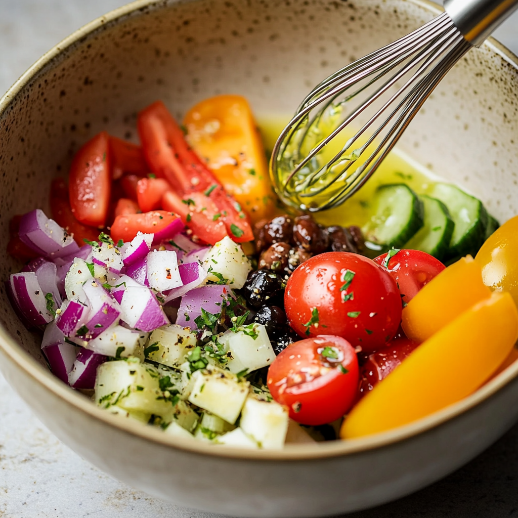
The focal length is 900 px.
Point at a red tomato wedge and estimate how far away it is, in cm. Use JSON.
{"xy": [187, 169], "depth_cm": 28.5}
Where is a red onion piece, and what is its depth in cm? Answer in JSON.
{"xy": [45, 235], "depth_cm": 24.5}
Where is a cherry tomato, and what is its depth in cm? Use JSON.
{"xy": [343, 299], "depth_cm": 22.2}
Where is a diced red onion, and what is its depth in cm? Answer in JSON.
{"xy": [58, 351], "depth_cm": 22.6}
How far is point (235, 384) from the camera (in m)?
0.21
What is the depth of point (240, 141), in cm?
29.2
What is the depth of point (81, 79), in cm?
27.5
